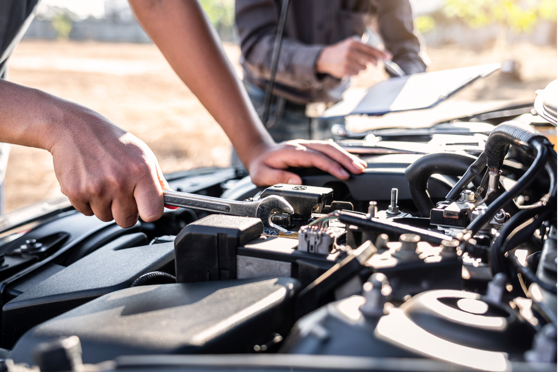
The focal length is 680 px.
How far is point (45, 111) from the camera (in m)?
0.794
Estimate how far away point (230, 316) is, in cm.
59.9
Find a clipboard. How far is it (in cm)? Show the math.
Location: (412, 91)
Edge pixels: (321, 116), (499, 68)
Apparent size = sqrt((499 - 321)**2 + (116 - 68)**2) = 184 px
Real size ~ 35.7 cm
Distance = focal length * real size / apparent size = 680 * 35.7 / 184 = 131.9 cm
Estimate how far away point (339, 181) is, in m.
0.952
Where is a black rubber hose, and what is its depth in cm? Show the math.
Location: (515, 189)
Edge pixels: (472, 233), (547, 149)
Apparent size = sqrt((547 - 472)**2 + (233 - 149)**2) = 113 px
Real size ~ 11.5 cm
Distance = focal length * real size / apparent size = 680 * 11.5 / 113 = 69.2 cm
